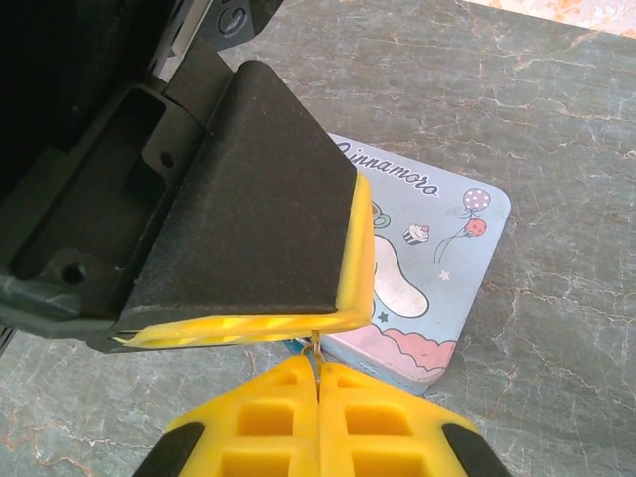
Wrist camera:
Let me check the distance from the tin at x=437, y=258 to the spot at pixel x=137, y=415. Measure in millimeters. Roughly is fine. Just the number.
234
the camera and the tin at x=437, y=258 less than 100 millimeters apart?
no
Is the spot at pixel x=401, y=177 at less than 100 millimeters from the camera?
no
